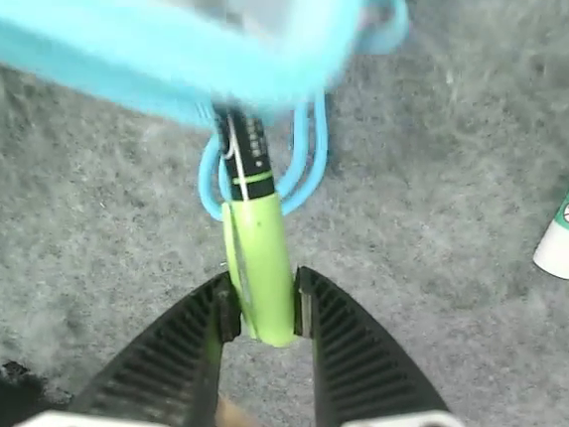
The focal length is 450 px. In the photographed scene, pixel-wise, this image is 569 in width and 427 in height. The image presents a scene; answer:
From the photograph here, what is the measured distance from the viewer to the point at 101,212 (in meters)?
0.216

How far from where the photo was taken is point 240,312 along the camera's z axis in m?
0.122

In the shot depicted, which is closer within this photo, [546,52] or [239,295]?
[239,295]

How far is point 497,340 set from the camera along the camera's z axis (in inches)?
9.28

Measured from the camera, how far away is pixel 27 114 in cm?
19.8

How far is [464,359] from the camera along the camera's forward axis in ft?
0.793

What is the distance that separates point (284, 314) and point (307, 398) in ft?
0.514

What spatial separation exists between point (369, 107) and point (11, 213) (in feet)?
0.573

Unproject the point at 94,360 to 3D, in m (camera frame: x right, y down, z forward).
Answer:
(-0.105, 0.082, 0.253)

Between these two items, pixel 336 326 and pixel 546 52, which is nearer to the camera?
pixel 336 326

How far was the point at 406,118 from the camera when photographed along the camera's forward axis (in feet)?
0.630

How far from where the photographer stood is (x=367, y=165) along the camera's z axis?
20.1 centimetres

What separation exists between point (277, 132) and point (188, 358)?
12.3 centimetres

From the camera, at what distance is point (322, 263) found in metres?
0.222

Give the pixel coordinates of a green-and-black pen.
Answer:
(254,257)

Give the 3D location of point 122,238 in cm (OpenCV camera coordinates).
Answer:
(-7.9, 1.2, 22.1)

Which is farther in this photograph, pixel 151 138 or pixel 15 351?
pixel 15 351

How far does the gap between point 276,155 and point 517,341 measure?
0.163 meters
